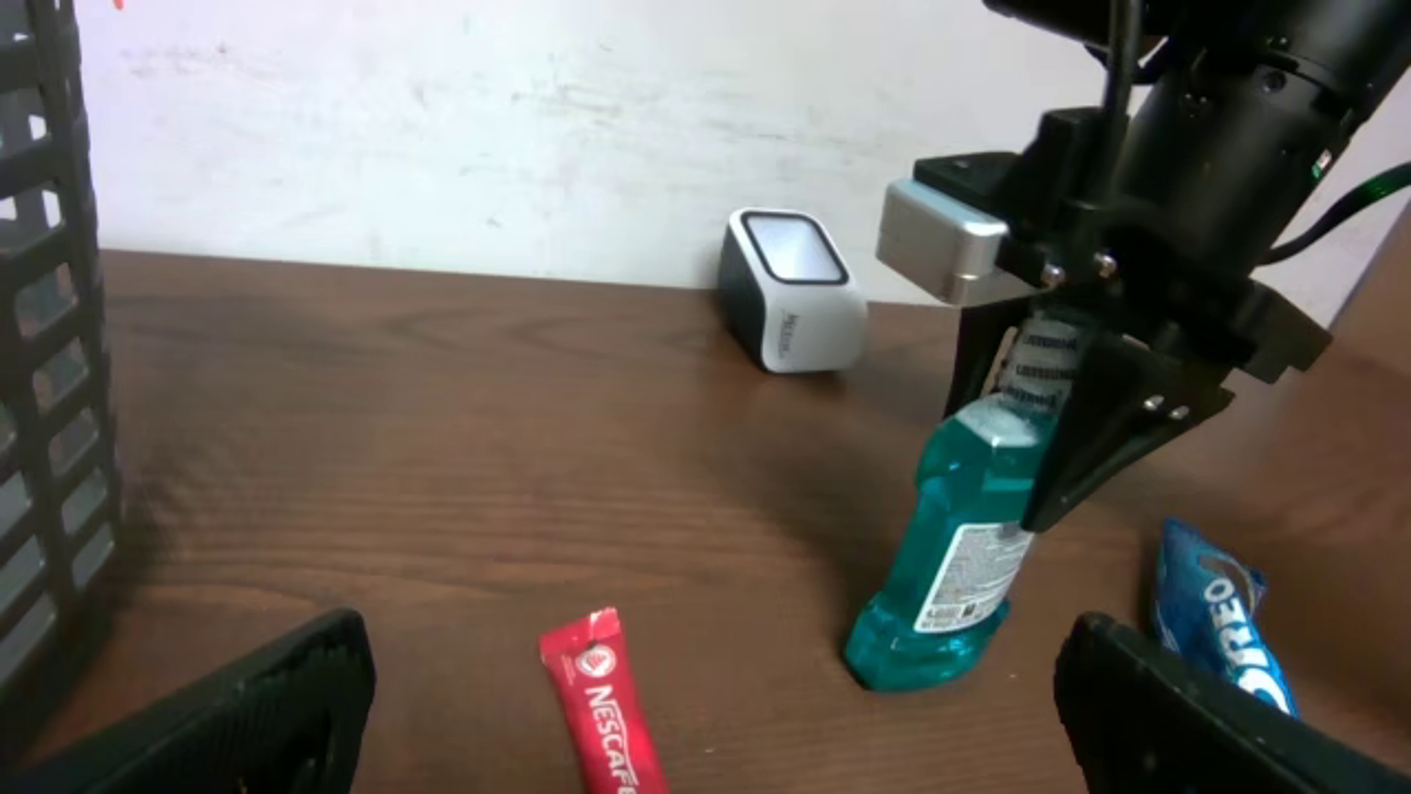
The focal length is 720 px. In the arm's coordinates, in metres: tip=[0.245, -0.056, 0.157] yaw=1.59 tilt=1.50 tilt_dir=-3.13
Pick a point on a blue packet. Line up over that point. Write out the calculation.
Blue packet: pixel (1213, 587)
Going straight down, the gripper lands: below the picture
Error right in the picture ≈ 0.261 m
Error up in the picture ≈ 0.179 m
Picture right, in the arm's axes = (cos(yaw), sin(yaw)) = (cos(1.59), sin(1.59)) = (-0.019, 1.000)
Picture up, in the arm's axes = (-sin(yaw), cos(yaw)) = (-1.000, -0.019)
Move = error right × picture right + error up × picture up = 0.261 × (-0.019, 1.000) + 0.179 × (-1.000, -0.019) = (-0.184, 0.258) m
Goal = tip + move = (0.245, -0.056) + (-0.184, 0.258) = (0.061, 0.202) m
Length of the move = √((-0.184)² + 0.258²) = 0.317 m
Lined up to begin with (within 0.02 m)? 0.317 ≥ 0.02, so no
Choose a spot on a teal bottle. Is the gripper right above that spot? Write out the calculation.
Teal bottle: pixel (929, 625)
Going straight down, the gripper lands: below the picture
Error right in the picture ≈ 0.112 m
Error up in the picture ≈ 0.135 m
Picture right, in the arm's axes = (cos(yaw), sin(yaw)) = (cos(1.59), sin(1.59)) = (-0.019, 1.000)
Picture up, in the arm's axes = (-sin(yaw), cos(yaw)) = (-1.000, -0.019)
Move = error right × picture right + error up × picture up = 0.112 × (-0.019, 1.000) + 0.135 × (-1.000, -0.019) = (-0.137, 0.109) m
Goal = tip + move = (0.245, -0.056) + (-0.137, 0.109) = (0.108, 0.053) m
Length of the move = √((-0.137)² + 0.109²) = 0.175 m
Lined up (within 0.02 m)? 0.175 ≥ 0.02, so no
